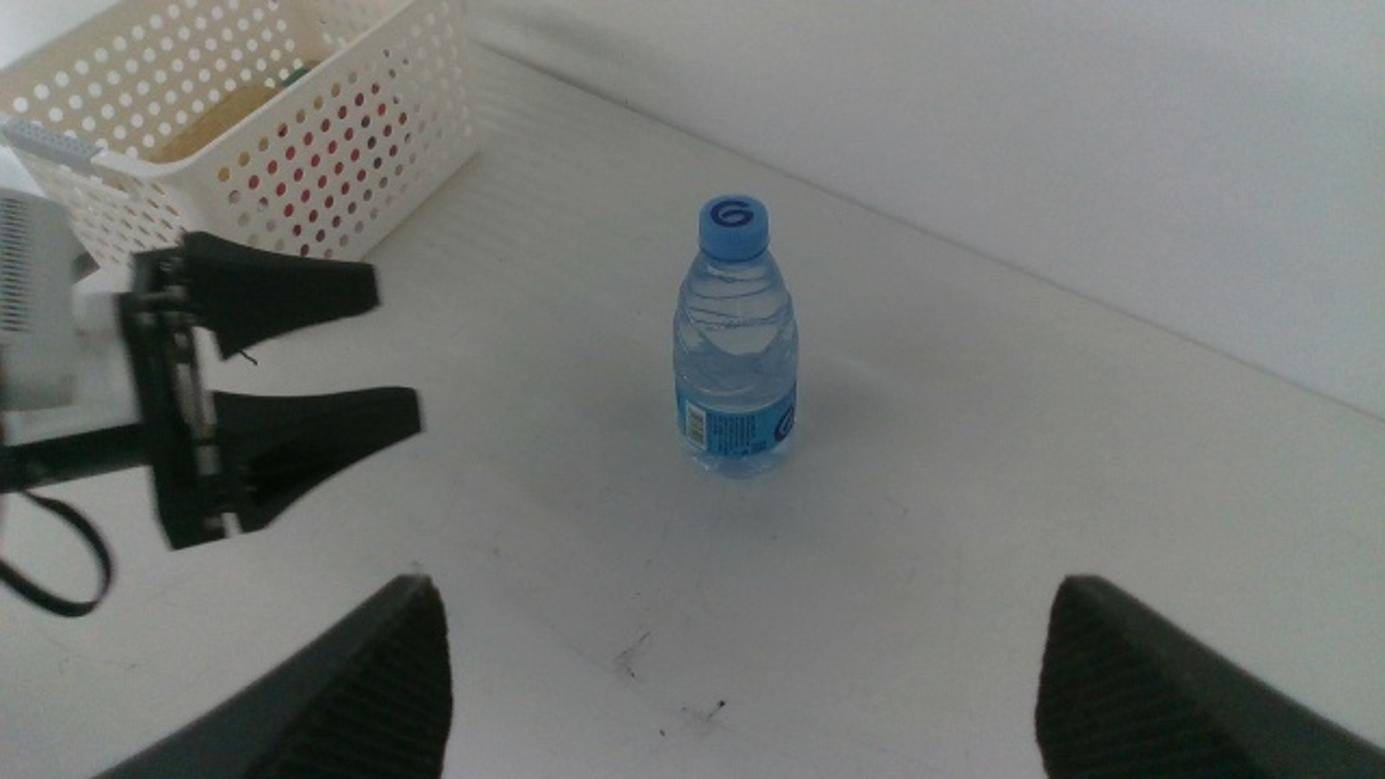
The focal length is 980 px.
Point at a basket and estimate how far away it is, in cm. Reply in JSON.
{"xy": [306, 182], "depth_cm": 58.7}
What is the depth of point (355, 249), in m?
0.662
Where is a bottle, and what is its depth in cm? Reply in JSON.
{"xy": [732, 321], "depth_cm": 45.7}
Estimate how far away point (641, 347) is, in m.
0.625
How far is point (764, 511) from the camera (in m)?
0.545
